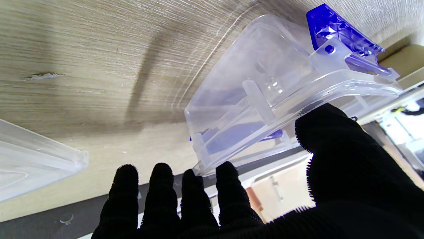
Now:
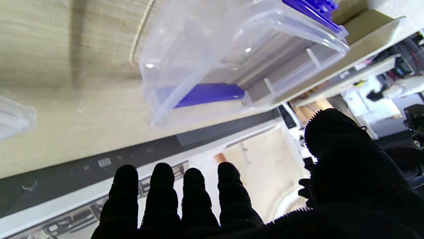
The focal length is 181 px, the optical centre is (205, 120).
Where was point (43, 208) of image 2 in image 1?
out of view
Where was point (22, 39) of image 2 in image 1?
[94, 100]
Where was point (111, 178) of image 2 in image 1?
[141, 213]
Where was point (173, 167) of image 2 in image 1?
hidden
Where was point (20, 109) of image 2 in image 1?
[77, 154]
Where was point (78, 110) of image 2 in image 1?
[123, 151]
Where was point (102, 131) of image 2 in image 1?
[138, 167]
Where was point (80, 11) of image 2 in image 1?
[145, 75]
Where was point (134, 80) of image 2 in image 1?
[177, 124]
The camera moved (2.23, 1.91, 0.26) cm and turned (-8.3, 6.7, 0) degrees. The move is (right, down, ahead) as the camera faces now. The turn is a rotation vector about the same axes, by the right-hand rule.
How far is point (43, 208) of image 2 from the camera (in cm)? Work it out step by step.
Same point in image 1: out of view, so can't triangulate
Depth: about 33.6 cm
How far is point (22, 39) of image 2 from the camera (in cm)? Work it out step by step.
Same point in image 1: (94, 100)
Lens distortion: too large to triangulate
Depth: about 11.1 cm
